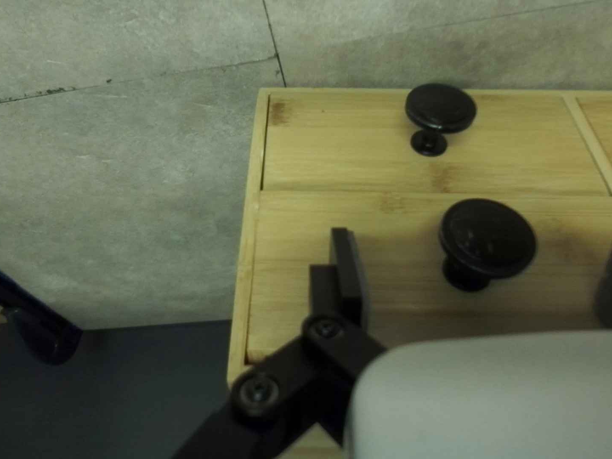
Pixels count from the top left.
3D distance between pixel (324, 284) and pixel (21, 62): 217 mm.
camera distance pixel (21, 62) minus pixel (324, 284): 108 mm.
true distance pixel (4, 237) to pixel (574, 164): 408 mm.
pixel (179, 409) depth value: 481 mm.
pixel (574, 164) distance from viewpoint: 210 mm.
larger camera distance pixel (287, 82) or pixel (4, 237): Pixel (4, 237).
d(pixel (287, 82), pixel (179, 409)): 380 mm.
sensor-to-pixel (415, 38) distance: 228 mm.
